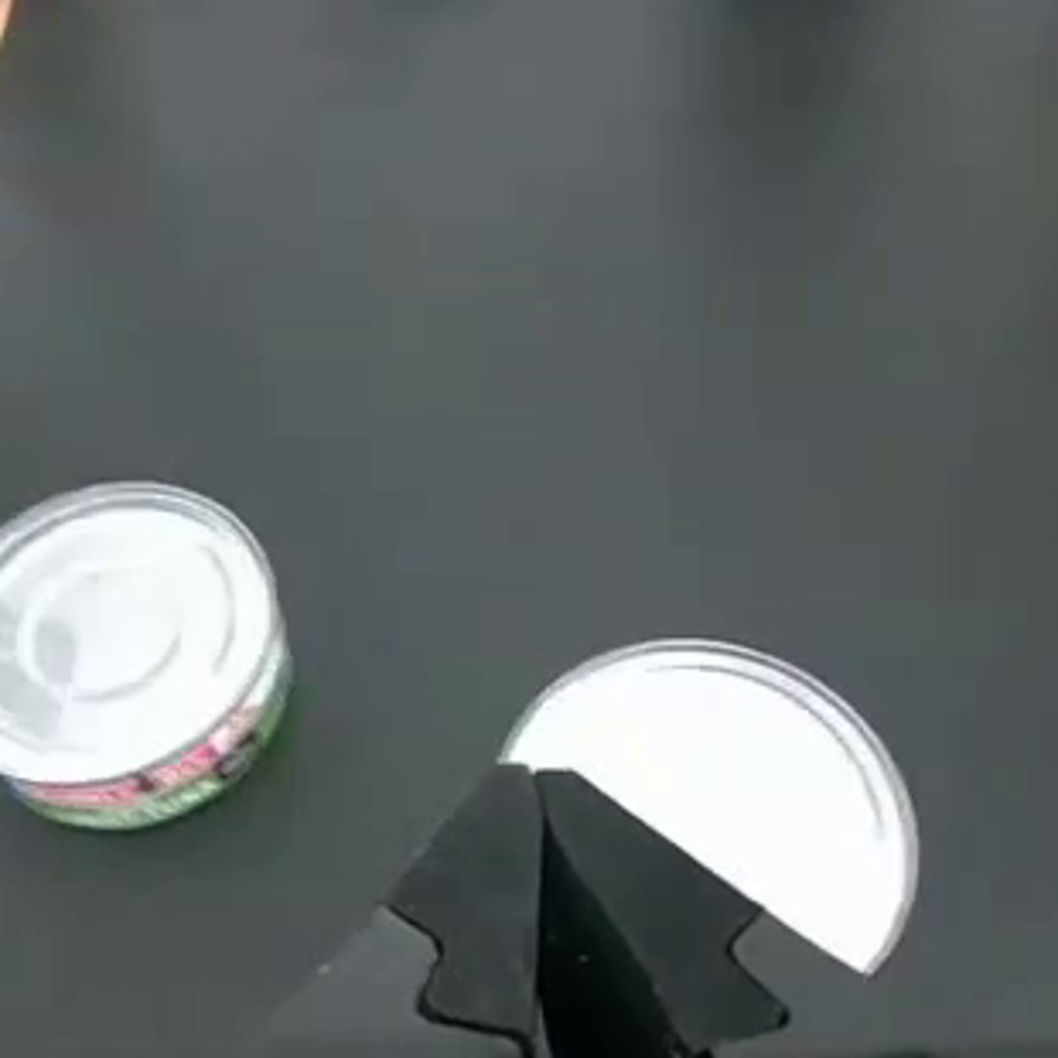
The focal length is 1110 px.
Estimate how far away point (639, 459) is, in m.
0.326
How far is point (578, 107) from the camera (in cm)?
42.0
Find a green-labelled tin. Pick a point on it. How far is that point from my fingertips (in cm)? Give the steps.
Where the fingertips would meet: pixel (539, 810), depth: about 10.9 cm
Green-labelled tin: pixel (110, 650), depth: about 26.6 cm
Ahead = object depth - fingertip depth = 26.6 - 10.9 = 15.7 cm
Right of the fingertips: about -8.8 cm
Down from the fingertips: about -1.2 cm
Total distance = sqrt(ahead^2 + right^2 + down^2) = sqrt(15.7^2 + (-8.8)^2 + (-1.2)^2) = 18.0 cm
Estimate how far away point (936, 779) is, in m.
0.266
